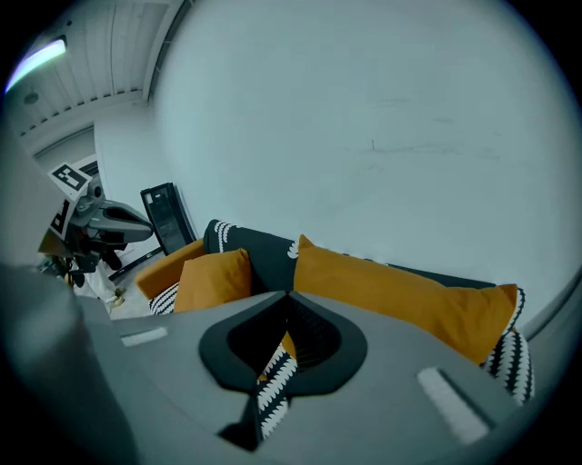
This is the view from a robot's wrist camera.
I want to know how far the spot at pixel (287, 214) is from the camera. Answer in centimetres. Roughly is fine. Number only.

50

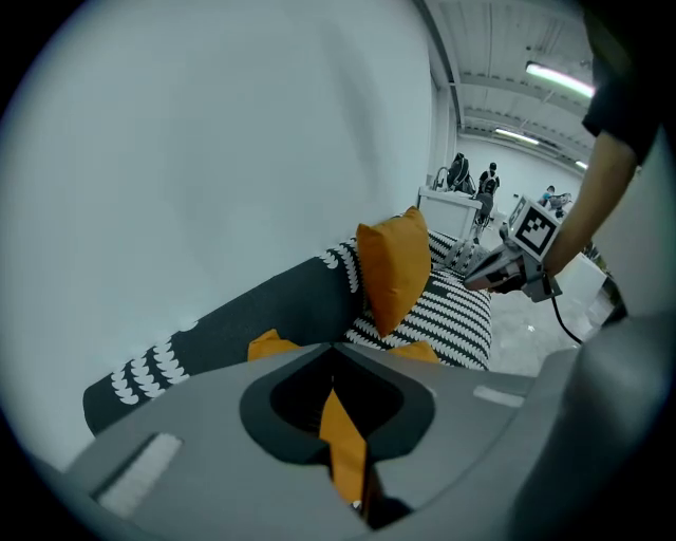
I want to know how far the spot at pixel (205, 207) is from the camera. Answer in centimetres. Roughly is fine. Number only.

23

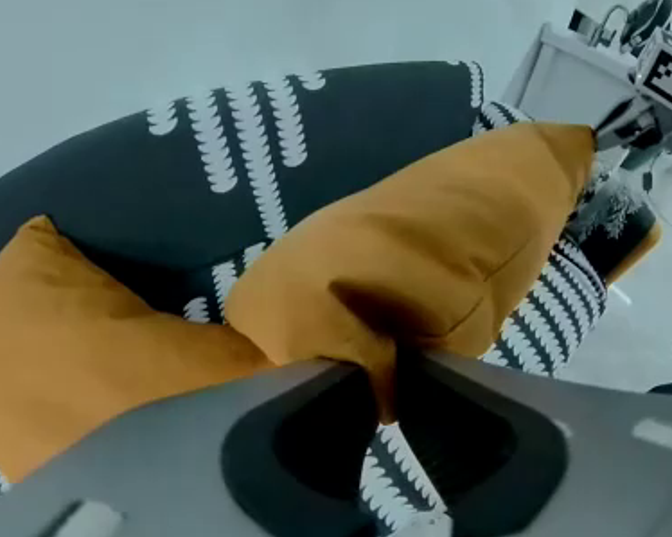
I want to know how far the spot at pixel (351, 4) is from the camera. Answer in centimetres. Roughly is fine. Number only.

37

